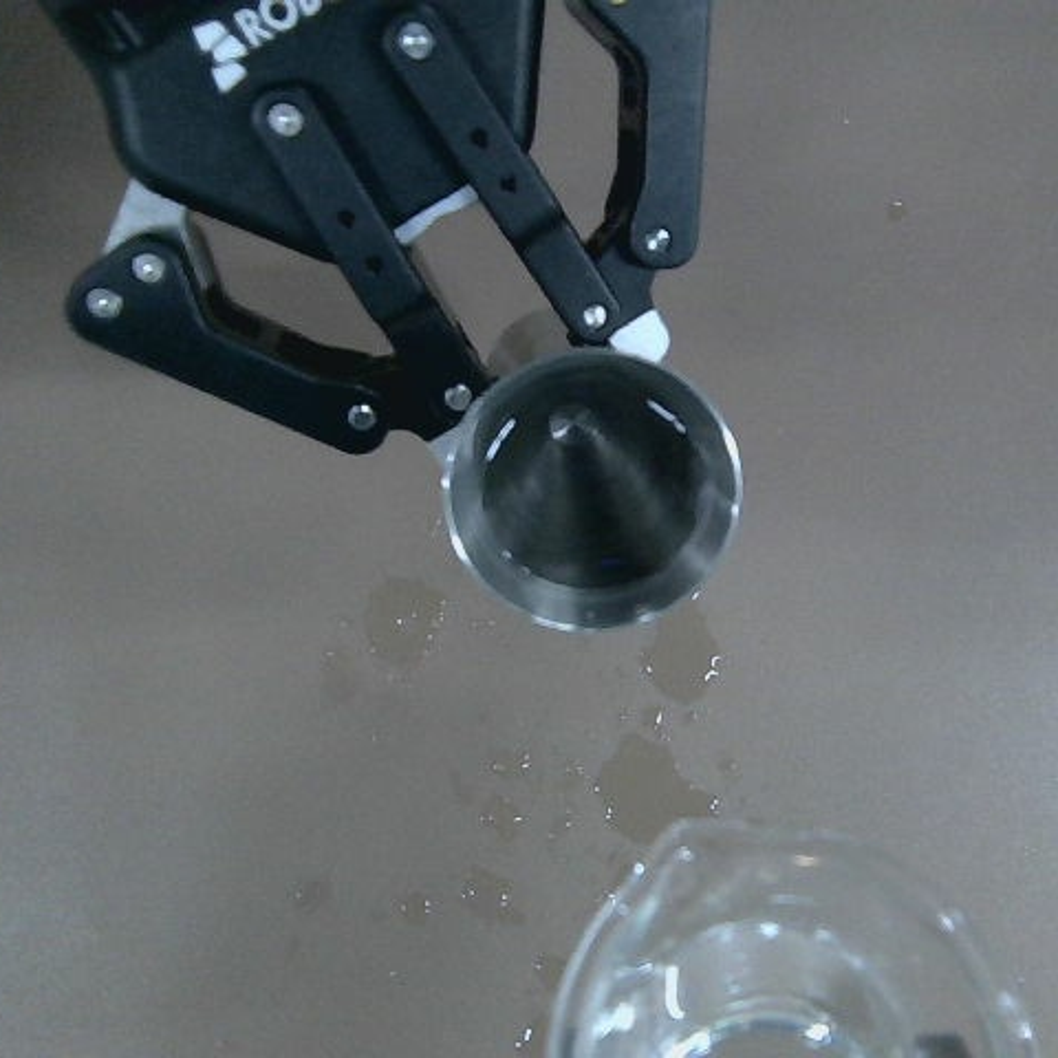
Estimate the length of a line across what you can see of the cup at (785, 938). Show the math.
True size ≈ 14.7 cm
Opposite edges: (583, 938), (973, 938)
Apparent size = 973 - 583 = 390 px
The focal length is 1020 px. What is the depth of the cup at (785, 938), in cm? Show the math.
Depth = focal length * true size / apparent size = 1020 * 14.7 / 390 = 38.4 cm
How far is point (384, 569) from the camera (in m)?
0.357
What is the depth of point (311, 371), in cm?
18.9
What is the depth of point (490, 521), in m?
0.165
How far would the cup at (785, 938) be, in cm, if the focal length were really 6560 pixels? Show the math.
Depth = focal length * true size / apparent size = 6560 * 14.7 / 390 = 247.3 cm
